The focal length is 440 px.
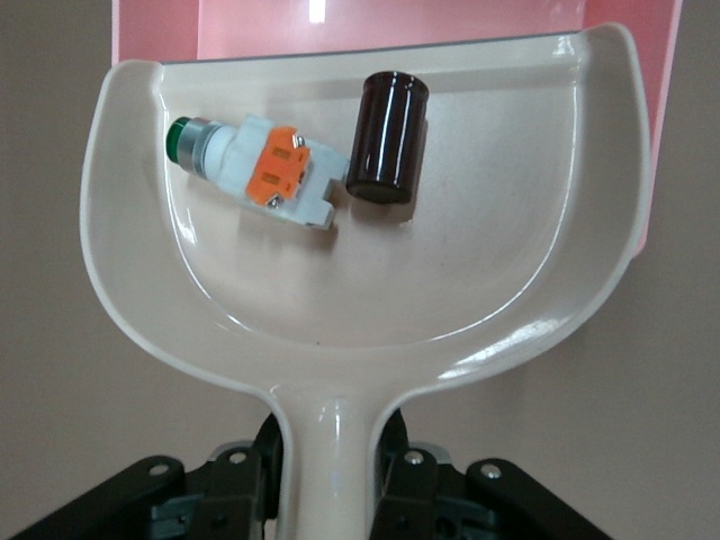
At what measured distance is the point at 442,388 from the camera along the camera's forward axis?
13.8 cm

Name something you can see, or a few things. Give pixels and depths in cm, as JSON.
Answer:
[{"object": "bin", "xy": [259, 25], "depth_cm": 33.8}, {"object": "dustpan", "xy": [450, 293], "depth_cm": 19.4}, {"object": "connector", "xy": [253, 169], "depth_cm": 19.2}, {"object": "block", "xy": [388, 137], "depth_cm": 18.5}]

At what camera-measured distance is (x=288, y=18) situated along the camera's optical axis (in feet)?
1.11

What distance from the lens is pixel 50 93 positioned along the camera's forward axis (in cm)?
34.9

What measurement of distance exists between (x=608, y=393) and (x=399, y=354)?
280 millimetres

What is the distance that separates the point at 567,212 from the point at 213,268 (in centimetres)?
16.2

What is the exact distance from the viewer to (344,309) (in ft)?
0.65

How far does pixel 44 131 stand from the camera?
1.155ft

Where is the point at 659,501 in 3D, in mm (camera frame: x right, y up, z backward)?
(256, -196, -374)

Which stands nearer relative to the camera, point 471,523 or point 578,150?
point 471,523

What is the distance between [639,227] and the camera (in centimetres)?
15.2

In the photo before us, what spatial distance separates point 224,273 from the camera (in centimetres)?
20.5

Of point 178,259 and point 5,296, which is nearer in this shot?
point 178,259

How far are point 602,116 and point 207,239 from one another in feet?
0.61

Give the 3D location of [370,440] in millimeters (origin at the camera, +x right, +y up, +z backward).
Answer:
(2, -49, -130)

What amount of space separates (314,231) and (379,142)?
0.170 feet

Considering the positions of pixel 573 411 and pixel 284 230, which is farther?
pixel 573 411

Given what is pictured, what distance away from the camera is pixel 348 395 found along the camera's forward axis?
0.463 ft
